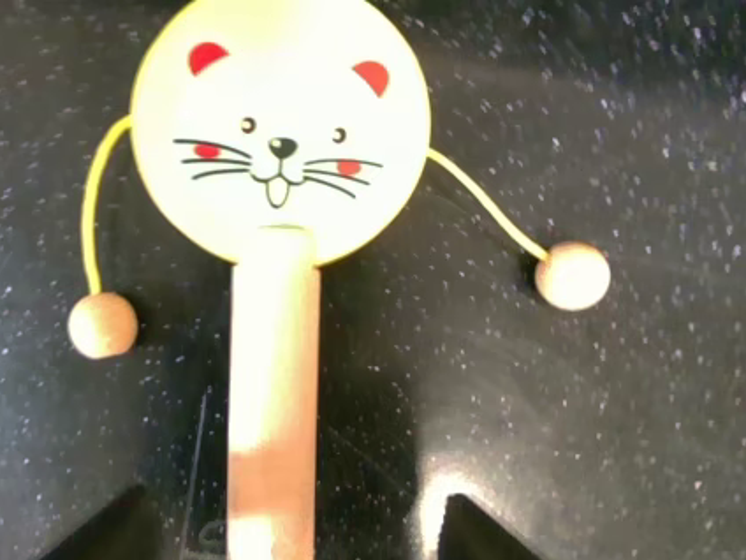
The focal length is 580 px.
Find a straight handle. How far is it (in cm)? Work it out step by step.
Pixel: (271, 439)
Opposite edges: (229, 407), (317, 409)
Span in the image = √((317 - 229)² + (409 - 407)²) = 88 px
True span ≈ 1.3 cm
Distance = focal length × true span / span in the image = 580 × 1.3 / 88 = 8.6 cm
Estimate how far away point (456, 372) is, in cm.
10.9
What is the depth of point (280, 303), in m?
0.084
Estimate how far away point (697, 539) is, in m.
0.112
